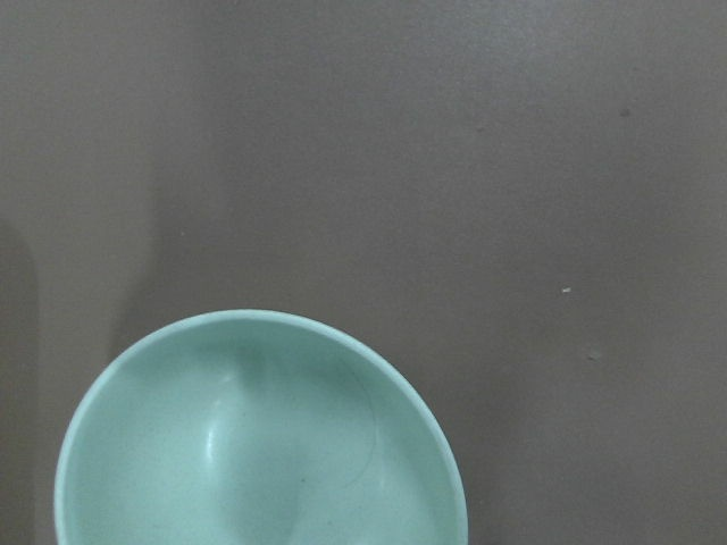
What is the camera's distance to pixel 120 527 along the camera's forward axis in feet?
0.64

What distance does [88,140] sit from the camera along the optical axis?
22.3cm

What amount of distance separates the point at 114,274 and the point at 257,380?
0.08m

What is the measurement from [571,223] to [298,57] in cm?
12.7

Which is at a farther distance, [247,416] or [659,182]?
[247,416]

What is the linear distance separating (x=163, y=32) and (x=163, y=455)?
0.17 m

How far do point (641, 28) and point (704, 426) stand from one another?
15.3cm

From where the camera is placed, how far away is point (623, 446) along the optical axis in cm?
20.6

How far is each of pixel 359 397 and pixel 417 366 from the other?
0.03m

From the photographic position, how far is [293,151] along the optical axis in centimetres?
21.4

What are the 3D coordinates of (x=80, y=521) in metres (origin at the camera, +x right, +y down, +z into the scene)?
(-0.097, 0.085, 0.178)

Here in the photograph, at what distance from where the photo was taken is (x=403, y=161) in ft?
0.69

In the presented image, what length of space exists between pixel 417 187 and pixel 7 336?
192 millimetres

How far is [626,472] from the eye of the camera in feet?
0.68

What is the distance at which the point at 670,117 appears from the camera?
19.7 cm

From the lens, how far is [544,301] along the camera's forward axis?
8.12 inches

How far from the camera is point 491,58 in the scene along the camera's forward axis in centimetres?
20.3

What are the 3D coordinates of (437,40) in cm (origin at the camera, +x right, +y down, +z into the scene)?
(2.8, -9.0, 20.5)

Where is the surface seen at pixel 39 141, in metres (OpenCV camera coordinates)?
(-0.140, -0.056, 0.226)
